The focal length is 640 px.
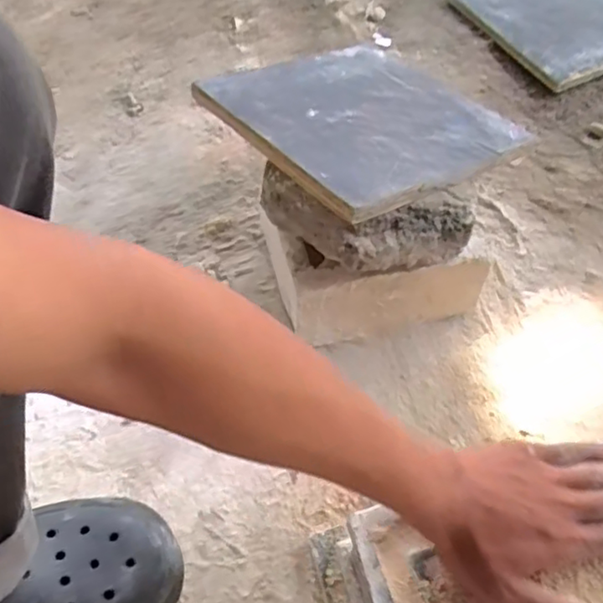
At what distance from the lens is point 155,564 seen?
18.79 inches

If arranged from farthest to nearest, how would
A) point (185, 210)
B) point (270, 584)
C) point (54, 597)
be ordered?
point (185, 210) > point (270, 584) > point (54, 597)

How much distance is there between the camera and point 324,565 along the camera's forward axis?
0.535 metres

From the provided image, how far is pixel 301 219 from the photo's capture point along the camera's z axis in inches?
22.77

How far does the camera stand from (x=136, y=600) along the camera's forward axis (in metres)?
0.468

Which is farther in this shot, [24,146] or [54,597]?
[54,597]

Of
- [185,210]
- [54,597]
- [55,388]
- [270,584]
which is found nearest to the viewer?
[55,388]

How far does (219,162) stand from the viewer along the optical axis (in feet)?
2.631

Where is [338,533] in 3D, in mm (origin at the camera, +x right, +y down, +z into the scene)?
(32, 199, 546)

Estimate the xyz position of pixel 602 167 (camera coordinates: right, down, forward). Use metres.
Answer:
(0.383, -0.170, 0.812)

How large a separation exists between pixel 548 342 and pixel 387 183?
10.62 inches

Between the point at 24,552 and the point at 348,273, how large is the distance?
0.333 m

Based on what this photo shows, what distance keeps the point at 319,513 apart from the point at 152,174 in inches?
18.04

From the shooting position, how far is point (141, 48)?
93.0 centimetres

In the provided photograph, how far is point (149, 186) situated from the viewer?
2.575ft

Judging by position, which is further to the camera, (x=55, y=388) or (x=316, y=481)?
(x=316, y=481)

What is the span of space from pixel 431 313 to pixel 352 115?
0.216m

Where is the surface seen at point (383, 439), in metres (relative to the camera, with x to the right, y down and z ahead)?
(0.044, 0.074, 0.344)

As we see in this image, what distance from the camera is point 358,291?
60.1cm

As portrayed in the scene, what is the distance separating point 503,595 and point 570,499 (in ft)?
0.250

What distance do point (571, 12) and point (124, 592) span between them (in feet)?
3.113

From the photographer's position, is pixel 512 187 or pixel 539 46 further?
pixel 539 46

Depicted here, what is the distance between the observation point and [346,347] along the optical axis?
2.177 ft
